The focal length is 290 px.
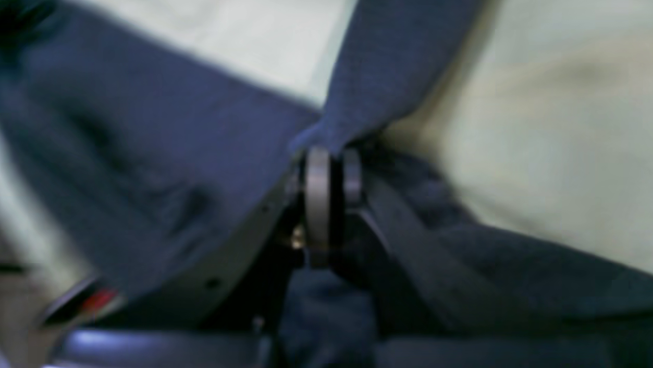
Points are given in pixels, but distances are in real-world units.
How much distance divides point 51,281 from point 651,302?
327 millimetres

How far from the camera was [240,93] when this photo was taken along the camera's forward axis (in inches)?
7.68

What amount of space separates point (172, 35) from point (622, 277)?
0.306 metres

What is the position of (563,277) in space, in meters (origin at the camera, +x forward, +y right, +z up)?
(0.130, 0.110, -0.043)

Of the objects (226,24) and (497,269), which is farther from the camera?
(226,24)

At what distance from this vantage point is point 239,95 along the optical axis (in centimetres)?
19.5

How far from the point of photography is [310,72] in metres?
0.186

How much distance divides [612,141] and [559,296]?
9.3cm

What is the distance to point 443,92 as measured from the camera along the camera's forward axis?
0.172 meters

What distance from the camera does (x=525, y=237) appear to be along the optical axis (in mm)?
136

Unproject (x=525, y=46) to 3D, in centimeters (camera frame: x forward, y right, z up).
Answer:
(17.2, 12.1, 8.4)

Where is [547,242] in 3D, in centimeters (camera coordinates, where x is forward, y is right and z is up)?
(13.5, 10.6, -2.8)

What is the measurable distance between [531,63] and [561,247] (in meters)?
0.109

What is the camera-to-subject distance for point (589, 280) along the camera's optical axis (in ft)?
0.420

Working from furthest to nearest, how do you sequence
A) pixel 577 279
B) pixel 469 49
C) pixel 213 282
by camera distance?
1. pixel 469 49
2. pixel 577 279
3. pixel 213 282

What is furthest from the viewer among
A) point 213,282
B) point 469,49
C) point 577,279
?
point 469,49

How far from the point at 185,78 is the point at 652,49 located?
29.5 cm

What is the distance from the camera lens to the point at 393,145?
168mm

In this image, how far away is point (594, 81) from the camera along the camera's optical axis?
16.1 cm

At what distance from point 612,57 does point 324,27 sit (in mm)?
175

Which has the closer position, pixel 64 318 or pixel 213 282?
pixel 213 282

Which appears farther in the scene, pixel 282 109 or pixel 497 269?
pixel 282 109

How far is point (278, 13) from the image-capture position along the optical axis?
201 mm
